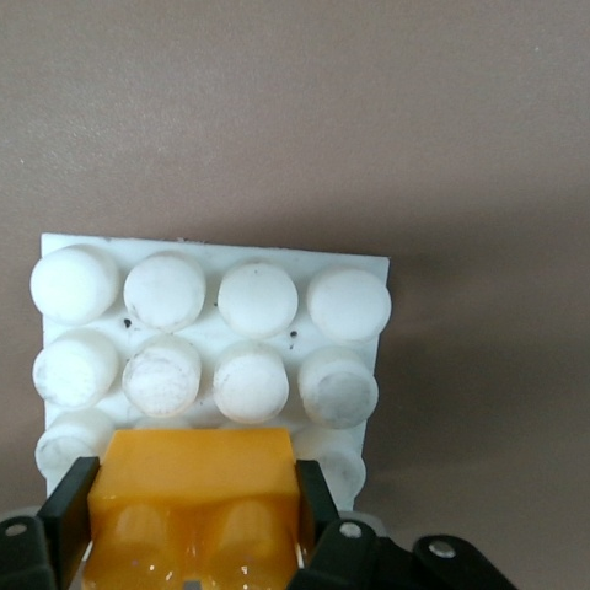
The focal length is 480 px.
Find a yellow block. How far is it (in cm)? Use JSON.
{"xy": [192, 504], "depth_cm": 13.1}
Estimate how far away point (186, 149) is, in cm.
17.2
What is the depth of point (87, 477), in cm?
14.5
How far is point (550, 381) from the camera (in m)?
0.191
